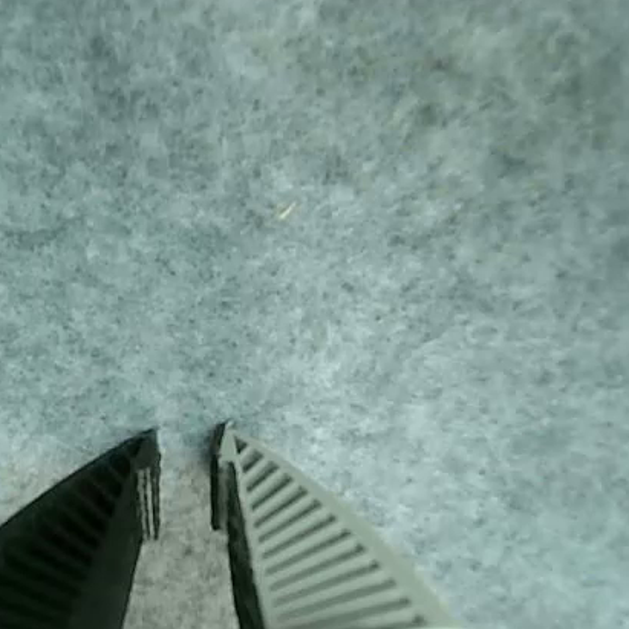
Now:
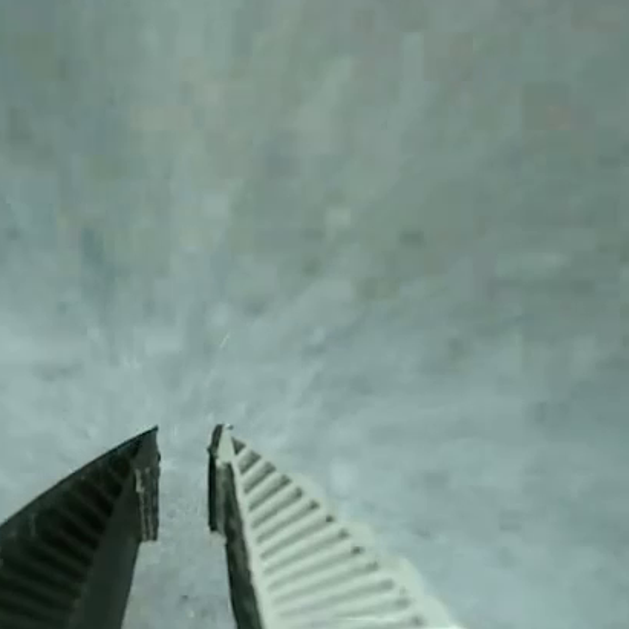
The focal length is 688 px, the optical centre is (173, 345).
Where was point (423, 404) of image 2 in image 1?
[566, 334]
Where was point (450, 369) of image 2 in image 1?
[618, 287]
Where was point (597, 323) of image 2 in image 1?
out of view
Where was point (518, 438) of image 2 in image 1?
out of view
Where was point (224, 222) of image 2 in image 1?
[319, 15]
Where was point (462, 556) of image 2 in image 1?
[569, 538]
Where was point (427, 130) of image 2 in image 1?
out of view
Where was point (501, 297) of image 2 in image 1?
out of view
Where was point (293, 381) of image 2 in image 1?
[383, 283]
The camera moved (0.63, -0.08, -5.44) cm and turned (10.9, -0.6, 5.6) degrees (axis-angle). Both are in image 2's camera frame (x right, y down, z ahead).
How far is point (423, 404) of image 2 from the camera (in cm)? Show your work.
Match in image 1: (566, 334)
Lens distortion: small
With the camera's turn undone = (566, 334) rotated by (-10.9, 0.6, -5.6) degrees = (583, 427)
Disparity in x = 583 - 423 = 160 px
Pixels from centre = 583 - 173 = 410 px
Depth = (focal length * move right - pixels from centre * move ahead) / disparity = (688 * 0.63 - 410 * (-5.44)) / 160 = (433.44 - (-2230.4)) / 160 = 2663.84 / 160 = 16.6 cm
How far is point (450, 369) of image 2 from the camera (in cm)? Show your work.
Match in image 1: (618, 287)
Lens distortion: small
With the camera's turn undone = (618, 287) rotated by (-10.9, 0.6, -5.6) degrees = (625, 374)
Disparity in x = 625 - 450 = 175 px
Pixels from centre = 625 - 173 = 452 px
Depth = (focal length * move right - pixels from centre * move ahead) / disparity = (688 * 0.63 - 452 * (-5.44)) / 175 = (433.44 - (-2458.88)) / 175 = 2892.32 / 175 = 16.5 cm
